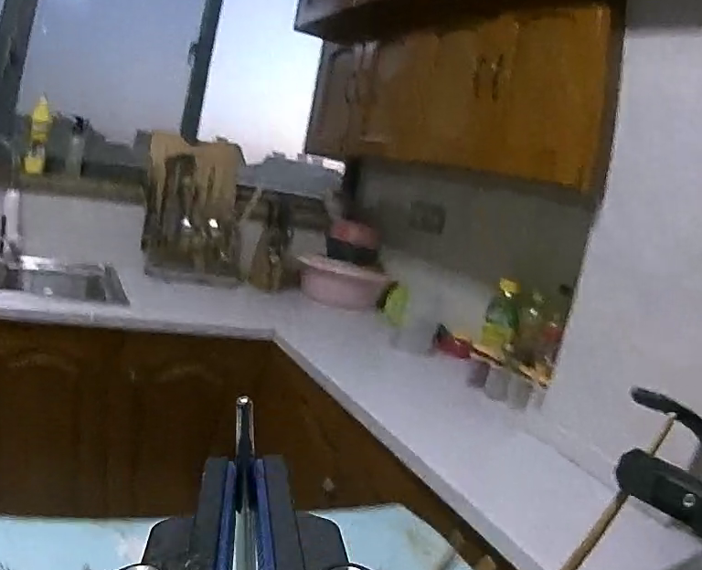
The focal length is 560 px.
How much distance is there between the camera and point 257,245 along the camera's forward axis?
5.829 ft

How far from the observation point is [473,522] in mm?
705

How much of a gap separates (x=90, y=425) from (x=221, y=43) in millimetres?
1376

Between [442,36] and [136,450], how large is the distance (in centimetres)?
129.7

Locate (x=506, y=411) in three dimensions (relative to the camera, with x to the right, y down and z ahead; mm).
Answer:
(335, 257, 1141)

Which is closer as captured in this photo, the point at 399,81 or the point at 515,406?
the point at 515,406

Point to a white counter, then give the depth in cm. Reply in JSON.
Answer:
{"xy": [228, 314], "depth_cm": 139.1}

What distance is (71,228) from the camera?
1561mm

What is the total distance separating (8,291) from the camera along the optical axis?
44.96 inches

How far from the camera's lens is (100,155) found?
169.2cm

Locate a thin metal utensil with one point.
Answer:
(245,428)

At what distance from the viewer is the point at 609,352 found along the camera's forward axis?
3.023ft

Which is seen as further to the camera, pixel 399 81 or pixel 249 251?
pixel 249 251

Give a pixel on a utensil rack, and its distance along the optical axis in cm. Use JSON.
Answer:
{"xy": [192, 232], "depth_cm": 157.0}

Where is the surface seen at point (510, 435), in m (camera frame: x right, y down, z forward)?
(0.309, 0.274, 1.012)

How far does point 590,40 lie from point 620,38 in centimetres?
6.4

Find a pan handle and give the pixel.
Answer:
(686, 424)

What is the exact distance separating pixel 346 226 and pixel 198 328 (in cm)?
69.6

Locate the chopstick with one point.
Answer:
(594,533)

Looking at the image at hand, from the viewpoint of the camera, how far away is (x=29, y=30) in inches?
60.00

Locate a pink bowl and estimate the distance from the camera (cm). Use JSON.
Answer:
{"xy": [338, 278], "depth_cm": 172.8}

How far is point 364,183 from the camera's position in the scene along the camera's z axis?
7.102ft

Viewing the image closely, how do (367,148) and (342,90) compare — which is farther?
(342,90)
